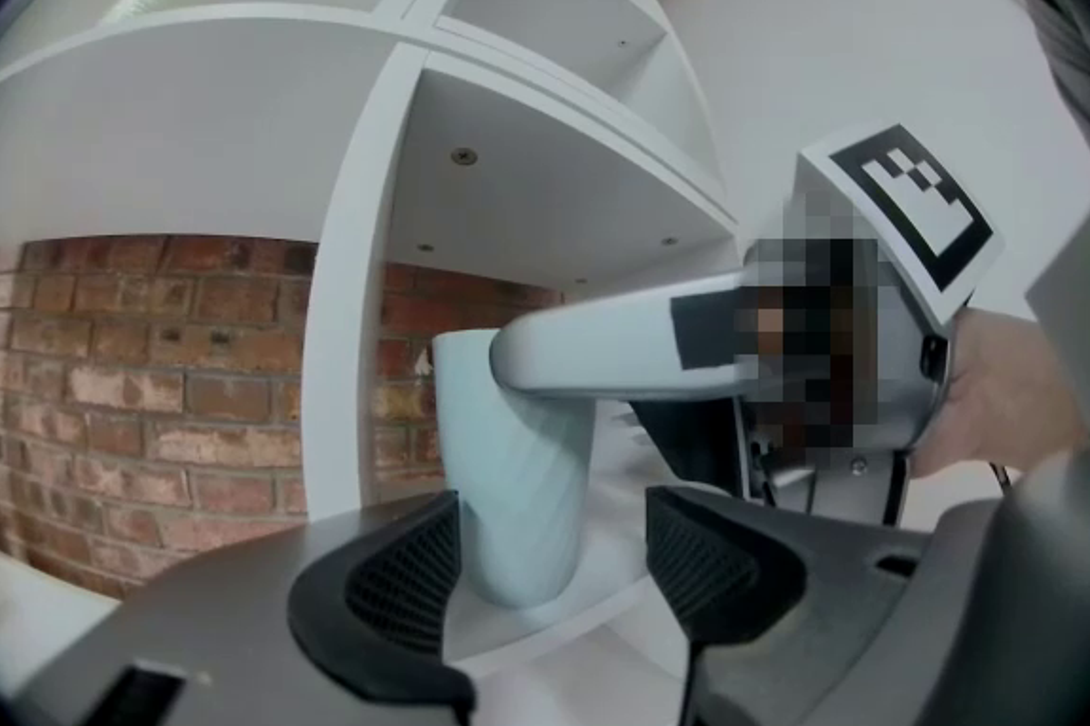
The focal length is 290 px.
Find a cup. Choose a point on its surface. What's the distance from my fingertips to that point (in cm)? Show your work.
Where the fingertips would meet: at (577, 489), depth ≈ 11.0 cm
Cup: at (516, 452), depth ≈ 9.7 cm
Ahead = object depth - fingertip depth = 9.7 - 11.0 = -1.3 cm
Right of the fingertips ≈ -2.2 cm
Down from the fingertips ≈ -2.0 cm
Straight-line distance = √(ahead² + right² + down²) = √((-1.3)² + (-2.2)² + (-2.0)²) = 3.2 cm
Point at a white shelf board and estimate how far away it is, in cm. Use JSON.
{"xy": [560, 203], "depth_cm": 18.9}
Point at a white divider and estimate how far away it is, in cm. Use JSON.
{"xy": [344, 304], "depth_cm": 6.9}
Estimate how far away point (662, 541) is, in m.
0.079
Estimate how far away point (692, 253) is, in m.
0.251
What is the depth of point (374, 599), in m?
0.041
